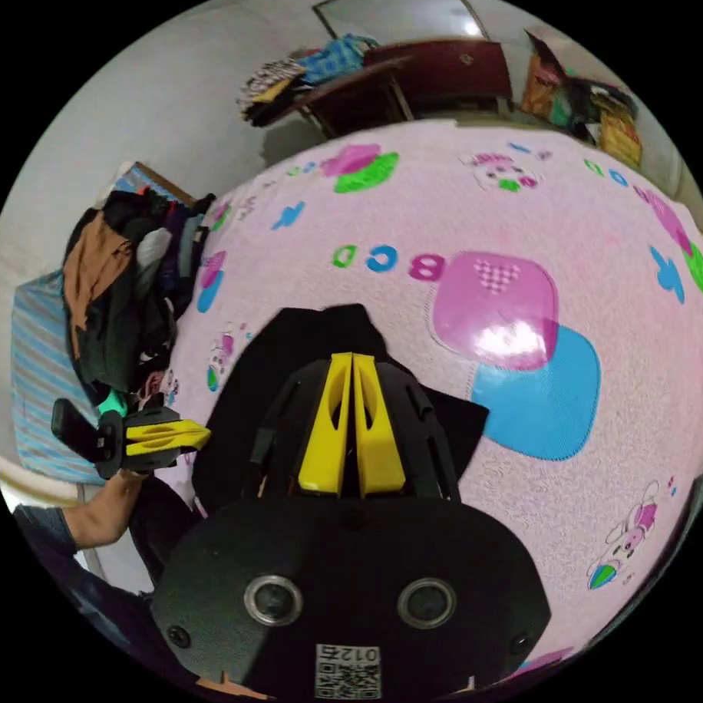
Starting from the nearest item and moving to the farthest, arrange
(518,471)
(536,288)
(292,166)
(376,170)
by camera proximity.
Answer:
(518,471), (536,288), (376,170), (292,166)

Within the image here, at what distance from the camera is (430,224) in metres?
0.265

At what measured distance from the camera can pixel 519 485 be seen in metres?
0.150

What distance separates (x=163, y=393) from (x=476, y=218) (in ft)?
3.111

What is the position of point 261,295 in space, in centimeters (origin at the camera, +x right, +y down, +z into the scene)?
(-17.9, -11.1, 40.1)

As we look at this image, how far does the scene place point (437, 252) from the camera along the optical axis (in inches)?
9.90

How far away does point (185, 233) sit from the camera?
2.030ft

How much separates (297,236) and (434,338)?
1.120 ft

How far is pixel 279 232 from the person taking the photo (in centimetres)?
43.8

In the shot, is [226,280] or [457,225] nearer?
[457,225]

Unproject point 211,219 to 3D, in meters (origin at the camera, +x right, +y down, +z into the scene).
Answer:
(-0.690, -0.651, 0.817)

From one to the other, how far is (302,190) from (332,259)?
0.971 ft

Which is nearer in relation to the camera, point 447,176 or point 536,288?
point 536,288

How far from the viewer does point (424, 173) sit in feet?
0.959

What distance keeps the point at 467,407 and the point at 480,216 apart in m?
0.251

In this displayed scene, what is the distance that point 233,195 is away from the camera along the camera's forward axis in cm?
76.1

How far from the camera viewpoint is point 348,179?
0.376 m

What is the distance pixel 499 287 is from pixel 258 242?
1.719 feet

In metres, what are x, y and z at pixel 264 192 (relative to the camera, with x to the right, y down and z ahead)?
(-0.290, -0.533, 0.574)

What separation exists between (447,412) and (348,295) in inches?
7.74

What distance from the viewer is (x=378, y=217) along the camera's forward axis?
0.310 meters

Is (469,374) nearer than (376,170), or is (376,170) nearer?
(469,374)

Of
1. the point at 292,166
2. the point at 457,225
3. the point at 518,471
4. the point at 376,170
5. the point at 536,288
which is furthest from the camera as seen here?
the point at 292,166
